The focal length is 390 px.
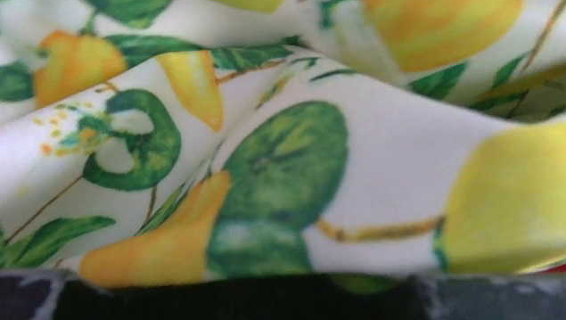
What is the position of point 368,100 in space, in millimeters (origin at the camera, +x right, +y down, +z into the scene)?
(17, -12, 77)

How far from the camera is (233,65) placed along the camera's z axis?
98 mm

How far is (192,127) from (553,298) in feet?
0.264

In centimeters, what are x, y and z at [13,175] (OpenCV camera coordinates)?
(-6.5, 0.4, 8.8)

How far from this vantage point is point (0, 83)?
0.091m

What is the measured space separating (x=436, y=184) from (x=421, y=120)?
14 millimetres

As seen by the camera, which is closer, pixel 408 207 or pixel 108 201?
pixel 408 207

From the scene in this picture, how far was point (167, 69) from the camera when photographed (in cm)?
9.7

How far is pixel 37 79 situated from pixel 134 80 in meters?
0.025

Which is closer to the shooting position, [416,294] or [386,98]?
[416,294]

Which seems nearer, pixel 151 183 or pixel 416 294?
pixel 416 294

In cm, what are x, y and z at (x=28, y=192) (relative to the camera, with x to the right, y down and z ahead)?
(-6.3, 0.8, 9.0)

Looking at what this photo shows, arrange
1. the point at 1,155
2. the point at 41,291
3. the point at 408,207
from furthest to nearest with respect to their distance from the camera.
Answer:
the point at 1,155 > the point at 408,207 > the point at 41,291

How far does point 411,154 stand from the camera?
0.222ft

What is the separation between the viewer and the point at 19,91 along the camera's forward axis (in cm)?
9.3

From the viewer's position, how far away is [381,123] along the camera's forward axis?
0.239 feet

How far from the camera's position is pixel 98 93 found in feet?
0.305

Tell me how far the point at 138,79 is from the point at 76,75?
0.055 ft

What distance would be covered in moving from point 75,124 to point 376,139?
7.1 cm

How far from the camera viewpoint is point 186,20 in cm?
9.6

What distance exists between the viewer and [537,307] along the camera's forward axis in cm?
3.3

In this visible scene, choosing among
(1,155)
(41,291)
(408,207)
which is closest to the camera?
(41,291)

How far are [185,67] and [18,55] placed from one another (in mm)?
42
